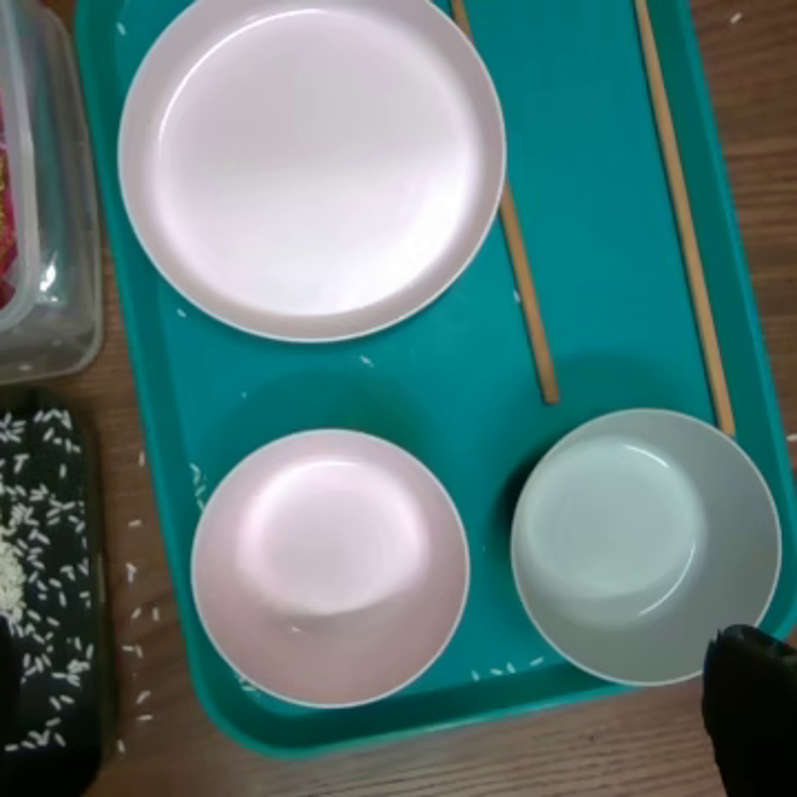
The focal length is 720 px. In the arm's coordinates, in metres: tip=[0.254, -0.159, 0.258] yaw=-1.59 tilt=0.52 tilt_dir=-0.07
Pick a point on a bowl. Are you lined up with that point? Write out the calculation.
Bowl: pixel (330, 561)
Going straight down, the gripper lands at: (345, 504)
Offset right in the picture ≈ -0.006 m
Offset up in the picture ≈ -0.027 m
Picture right, in the arm's axes = (cos(yaw), sin(yaw)) = (cos(-1.59), sin(-1.59)) = (-0.019, -1.000)
Picture up, in the arm's axes = (-sin(yaw), cos(yaw)) = (1.000, -0.019)
Move = offset right × picture right + offset up × picture up = -0.006 × (-0.019, -1.000) + (-0.027) × (1.000, -0.019) = (-0.027, 0.007) m
Goal = tip + move = (0.254, -0.159) + (-0.027, 0.007) = (0.227, -0.152) m
Length of the move = √((-0.027)² + 0.007²) = 0.028 m
Lined up (within 0.02 m)? 0.028 ≥ 0.02, so no
